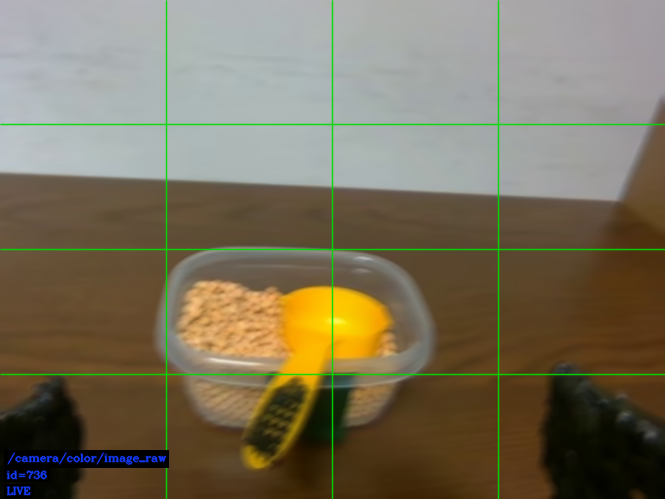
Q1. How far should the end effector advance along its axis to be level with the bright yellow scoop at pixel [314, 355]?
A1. 13.0 centimeters.

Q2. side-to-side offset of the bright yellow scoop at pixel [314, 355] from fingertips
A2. Right by 0.6 centimeters.

